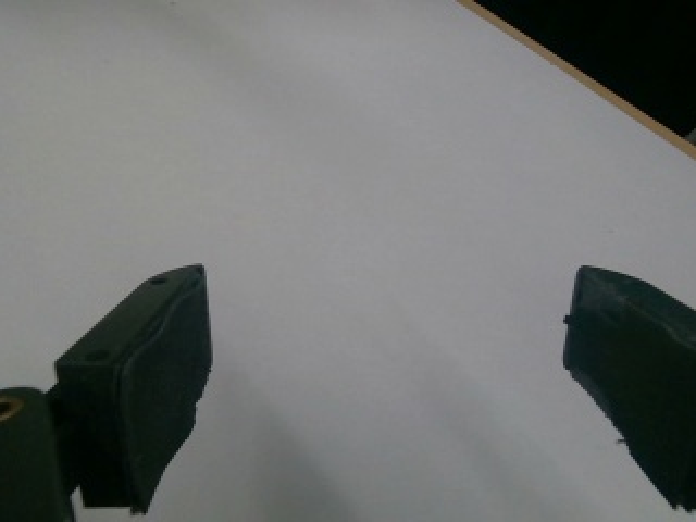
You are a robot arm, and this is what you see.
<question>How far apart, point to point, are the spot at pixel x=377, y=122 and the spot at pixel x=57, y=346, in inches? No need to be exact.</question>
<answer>Roughly 8 in.</answer>
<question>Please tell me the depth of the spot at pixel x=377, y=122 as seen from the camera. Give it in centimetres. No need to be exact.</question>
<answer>Roughly 27 cm.</answer>
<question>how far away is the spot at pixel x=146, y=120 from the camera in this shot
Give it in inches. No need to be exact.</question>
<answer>Roughly 8 in.</answer>
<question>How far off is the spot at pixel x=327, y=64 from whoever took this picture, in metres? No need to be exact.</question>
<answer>Roughly 0.30 m.</answer>
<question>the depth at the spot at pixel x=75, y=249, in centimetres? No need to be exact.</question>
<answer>Roughly 16 cm.</answer>
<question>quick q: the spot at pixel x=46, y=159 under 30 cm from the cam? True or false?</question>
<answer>True.</answer>
